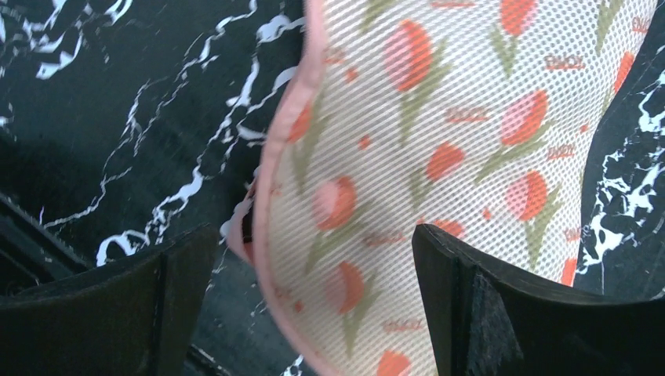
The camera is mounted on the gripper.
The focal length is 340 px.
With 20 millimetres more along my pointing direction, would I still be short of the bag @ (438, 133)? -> Yes
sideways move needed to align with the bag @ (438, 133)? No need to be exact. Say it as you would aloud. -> Right: sixty millimetres
